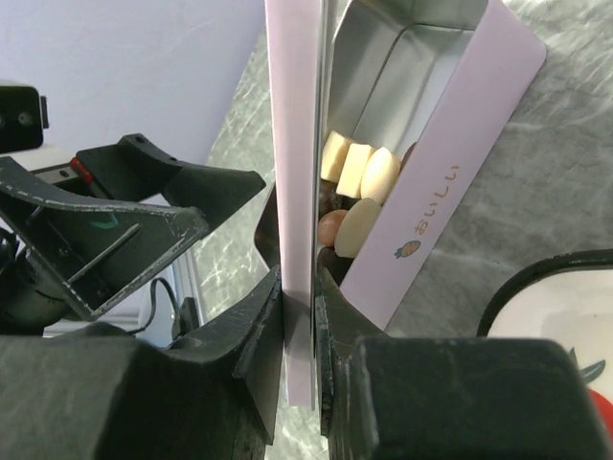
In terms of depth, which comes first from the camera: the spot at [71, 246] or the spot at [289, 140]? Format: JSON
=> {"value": "spot at [289, 140]"}
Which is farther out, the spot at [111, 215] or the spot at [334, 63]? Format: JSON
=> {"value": "spot at [334, 63]"}
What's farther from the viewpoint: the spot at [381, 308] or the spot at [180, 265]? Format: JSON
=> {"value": "spot at [180, 265]"}
